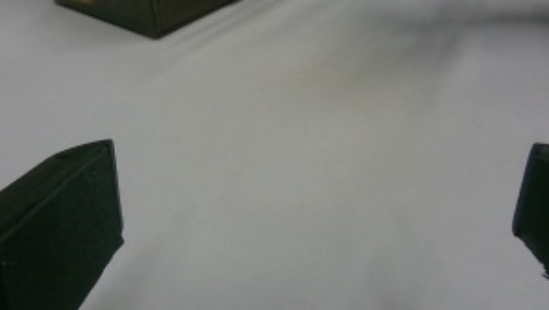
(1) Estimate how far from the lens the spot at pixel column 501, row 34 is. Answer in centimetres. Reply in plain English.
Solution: The distance from the camera to the spot at pixel column 501, row 34 comes out to 36.7 centimetres.
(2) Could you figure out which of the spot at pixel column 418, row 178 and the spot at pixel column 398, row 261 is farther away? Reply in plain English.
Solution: Comparing the spot at pixel column 418, row 178 with the spot at pixel column 398, row 261, the object at greater depth is the spot at pixel column 418, row 178.
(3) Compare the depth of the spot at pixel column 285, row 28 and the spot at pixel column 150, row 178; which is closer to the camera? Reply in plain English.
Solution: Of the spot at pixel column 285, row 28 and the spot at pixel column 150, row 178, the shallower in depth is the spot at pixel column 150, row 178.
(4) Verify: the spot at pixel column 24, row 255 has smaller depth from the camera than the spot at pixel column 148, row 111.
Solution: Yep.
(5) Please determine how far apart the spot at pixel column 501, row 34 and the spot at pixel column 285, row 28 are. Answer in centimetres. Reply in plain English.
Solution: In the real scene, the spot at pixel column 501, row 34 and the spot at pixel column 285, row 28 are separated by 20.3 centimetres, point to point.
